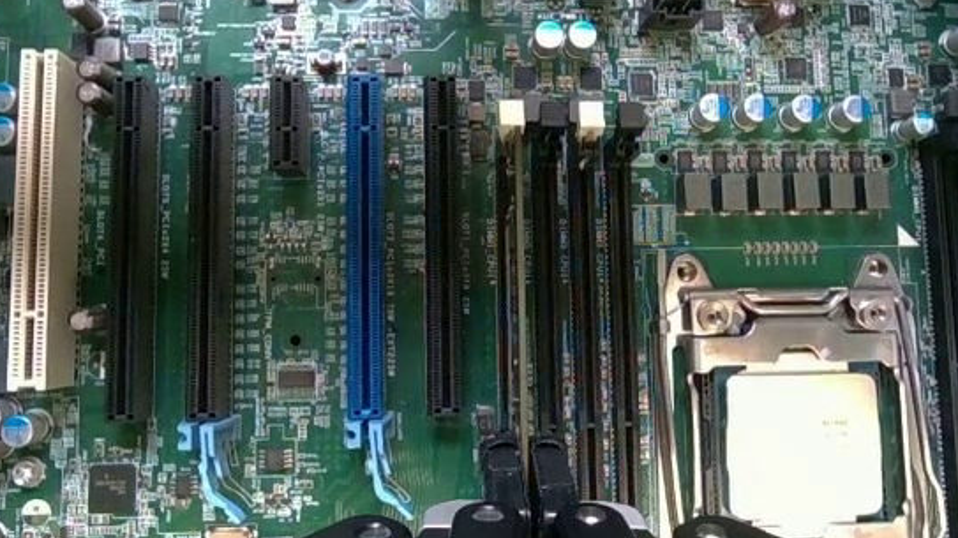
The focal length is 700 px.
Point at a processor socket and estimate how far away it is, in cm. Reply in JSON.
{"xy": [794, 425], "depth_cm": 18.4}
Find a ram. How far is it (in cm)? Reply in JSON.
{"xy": [521, 346], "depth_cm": 18.4}
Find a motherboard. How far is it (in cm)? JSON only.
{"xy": [311, 297], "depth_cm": 18.8}
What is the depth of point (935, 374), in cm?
19.6
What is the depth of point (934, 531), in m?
0.19
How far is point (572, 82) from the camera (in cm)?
19.6
